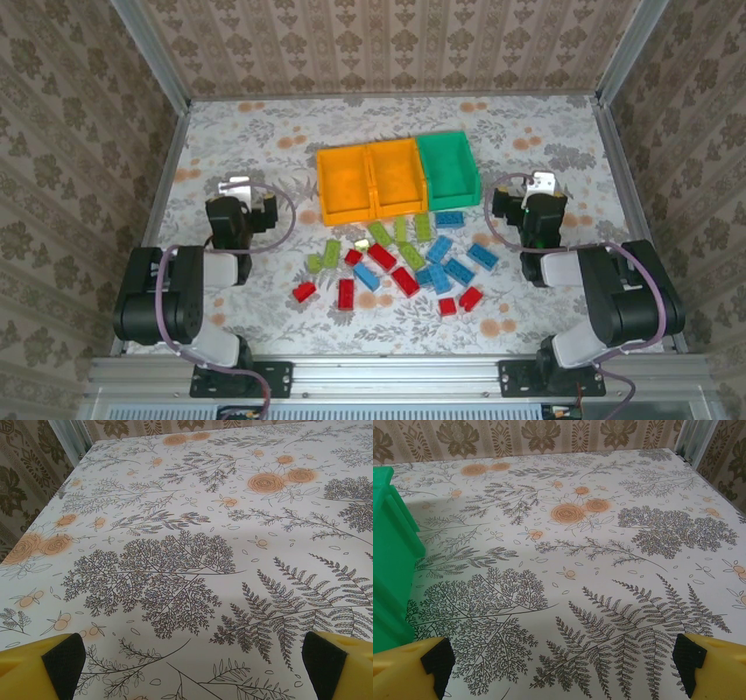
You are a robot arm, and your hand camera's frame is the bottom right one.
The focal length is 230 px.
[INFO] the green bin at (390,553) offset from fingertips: 0.127 metres left; 0.005 metres up; 0.085 metres forward
